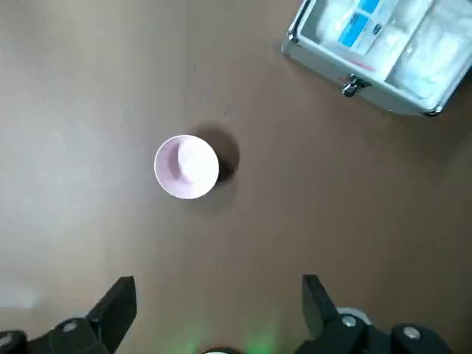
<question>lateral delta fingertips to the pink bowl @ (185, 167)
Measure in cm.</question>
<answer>Left: 9.5 cm.</answer>
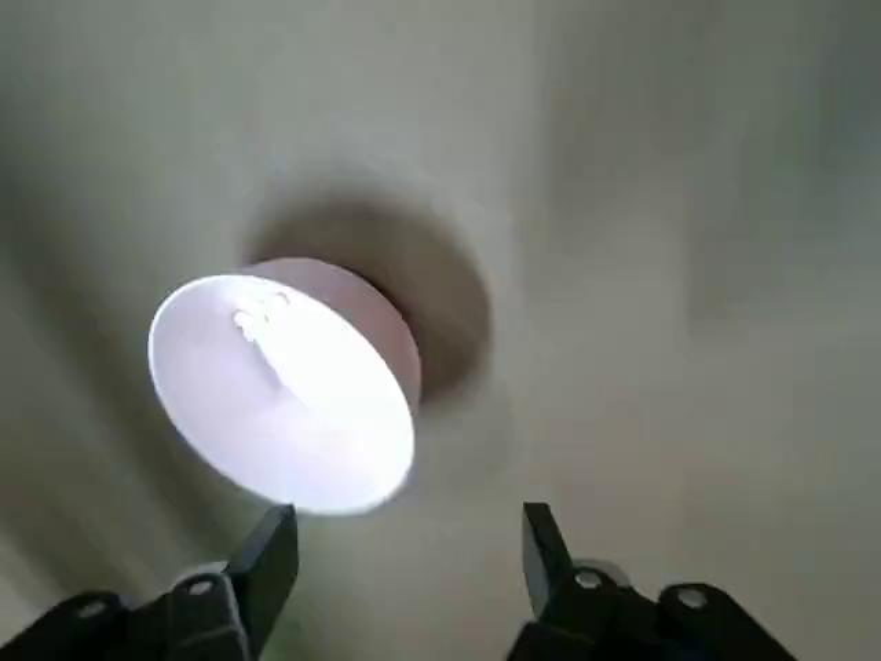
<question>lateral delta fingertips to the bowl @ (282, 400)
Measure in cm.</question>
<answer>Left: 6.9 cm.</answer>
